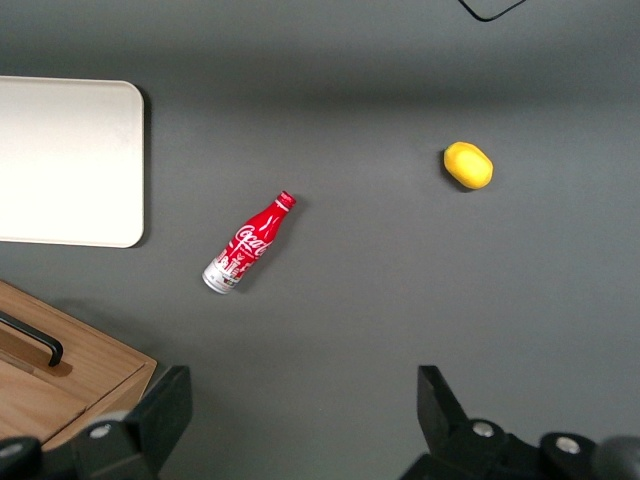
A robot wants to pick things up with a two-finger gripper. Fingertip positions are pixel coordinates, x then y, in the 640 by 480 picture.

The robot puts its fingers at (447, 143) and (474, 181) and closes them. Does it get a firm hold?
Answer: No

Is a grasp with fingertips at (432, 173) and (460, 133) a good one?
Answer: No

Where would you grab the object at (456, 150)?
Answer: [[450, 183], [480, 147]]

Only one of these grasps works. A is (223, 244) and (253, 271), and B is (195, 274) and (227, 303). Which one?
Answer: A

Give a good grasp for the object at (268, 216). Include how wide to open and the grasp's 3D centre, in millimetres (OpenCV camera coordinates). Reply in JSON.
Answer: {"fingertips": [[236, 226], [269, 255]], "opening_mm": 73, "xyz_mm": [-118, 1, 633]}

